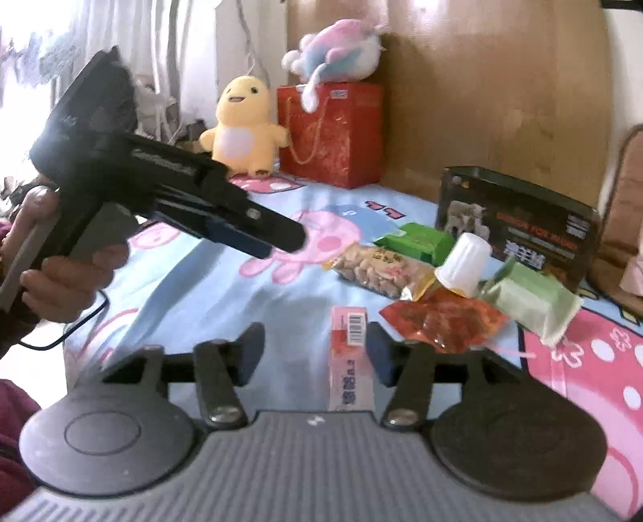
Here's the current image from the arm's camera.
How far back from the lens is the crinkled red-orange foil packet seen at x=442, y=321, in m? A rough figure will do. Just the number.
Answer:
0.19
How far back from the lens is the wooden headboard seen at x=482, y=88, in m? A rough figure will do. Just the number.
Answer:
0.36
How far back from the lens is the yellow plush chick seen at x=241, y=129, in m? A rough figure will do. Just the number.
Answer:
0.54
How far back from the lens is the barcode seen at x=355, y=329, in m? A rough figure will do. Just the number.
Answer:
0.18
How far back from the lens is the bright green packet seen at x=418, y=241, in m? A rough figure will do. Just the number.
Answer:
0.29
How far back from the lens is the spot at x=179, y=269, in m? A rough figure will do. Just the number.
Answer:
0.27
